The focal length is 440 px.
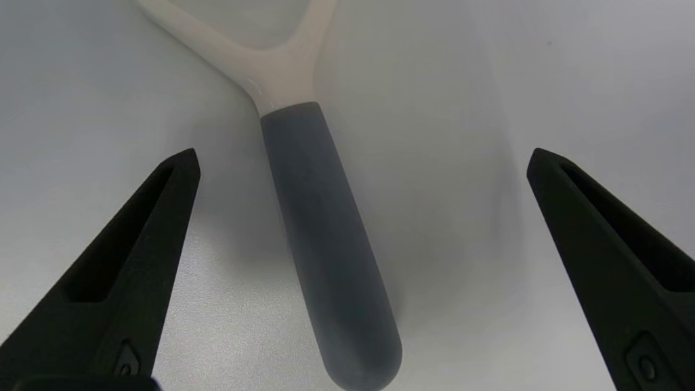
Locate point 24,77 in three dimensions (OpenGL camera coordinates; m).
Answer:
(-0.093, 0.034, -0.122)

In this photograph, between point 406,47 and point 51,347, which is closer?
point 51,347

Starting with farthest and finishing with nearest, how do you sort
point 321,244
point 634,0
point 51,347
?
point 634,0, point 321,244, point 51,347

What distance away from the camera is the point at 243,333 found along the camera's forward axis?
0.139 m

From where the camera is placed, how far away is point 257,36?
12.9cm

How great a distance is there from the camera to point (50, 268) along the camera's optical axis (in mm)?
128

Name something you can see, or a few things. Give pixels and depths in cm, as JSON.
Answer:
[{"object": "peeler", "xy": [303, 157], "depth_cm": 11.8}]

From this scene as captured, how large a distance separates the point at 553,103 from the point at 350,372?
0.107 metres

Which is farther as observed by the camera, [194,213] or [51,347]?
[194,213]

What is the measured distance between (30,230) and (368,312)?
102 mm

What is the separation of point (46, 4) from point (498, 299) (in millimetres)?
167

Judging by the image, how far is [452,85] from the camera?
140 mm

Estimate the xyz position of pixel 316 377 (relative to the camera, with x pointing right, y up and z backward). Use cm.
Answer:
(-1.0, -5.9, -14.4)

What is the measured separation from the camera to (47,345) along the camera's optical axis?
0.065 metres

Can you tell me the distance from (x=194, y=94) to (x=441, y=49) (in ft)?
0.256

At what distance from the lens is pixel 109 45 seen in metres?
0.124

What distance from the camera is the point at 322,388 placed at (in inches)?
5.70

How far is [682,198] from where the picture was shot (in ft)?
0.514
